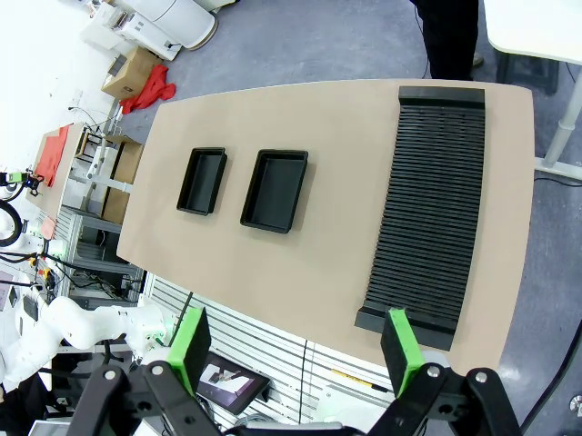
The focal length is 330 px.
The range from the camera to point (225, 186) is 85.4 cm.
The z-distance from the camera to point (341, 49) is 182.0 cm.
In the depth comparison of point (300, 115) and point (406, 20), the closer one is point (300, 115).
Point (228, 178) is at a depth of 85.5 cm.
